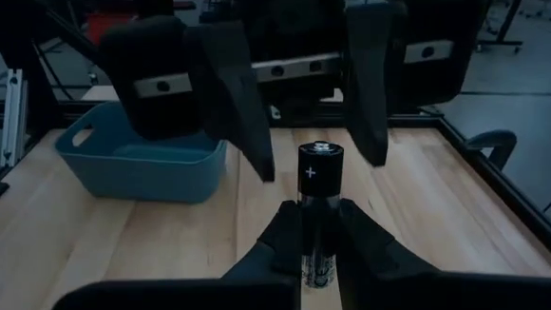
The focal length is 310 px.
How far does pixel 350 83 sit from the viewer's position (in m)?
0.138

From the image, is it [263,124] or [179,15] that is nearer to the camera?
[263,124]

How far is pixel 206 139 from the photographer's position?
1.623ft

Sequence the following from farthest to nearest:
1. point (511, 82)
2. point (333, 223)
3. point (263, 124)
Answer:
point (511, 82)
point (263, 124)
point (333, 223)

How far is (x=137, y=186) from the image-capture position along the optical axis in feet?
1.290

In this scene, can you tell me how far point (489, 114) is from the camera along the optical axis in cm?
247.7

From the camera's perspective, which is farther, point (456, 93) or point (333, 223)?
point (456, 93)

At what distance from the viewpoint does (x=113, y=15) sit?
215.6 centimetres

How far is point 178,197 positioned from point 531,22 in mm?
6448

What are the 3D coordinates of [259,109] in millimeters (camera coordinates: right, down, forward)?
(-6, -17, 116)

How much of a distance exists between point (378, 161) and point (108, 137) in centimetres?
47.1

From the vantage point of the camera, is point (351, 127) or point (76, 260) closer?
point (351, 127)

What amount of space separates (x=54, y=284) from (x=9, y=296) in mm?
38

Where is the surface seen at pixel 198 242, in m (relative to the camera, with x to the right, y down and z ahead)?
(-0.092, 0.103, 0.366)

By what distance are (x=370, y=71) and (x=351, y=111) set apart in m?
0.021

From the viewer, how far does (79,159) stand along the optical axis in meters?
0.366

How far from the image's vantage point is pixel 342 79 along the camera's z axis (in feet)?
0.546

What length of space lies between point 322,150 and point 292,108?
0.315 feet

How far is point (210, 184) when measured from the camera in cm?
40.8

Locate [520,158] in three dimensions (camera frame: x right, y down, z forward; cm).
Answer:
(162.1, 2.2, 200.1)

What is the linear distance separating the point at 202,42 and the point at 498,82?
365.2cm

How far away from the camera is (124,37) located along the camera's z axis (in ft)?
0.473

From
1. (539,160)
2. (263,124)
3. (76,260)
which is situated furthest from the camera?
(539,160)
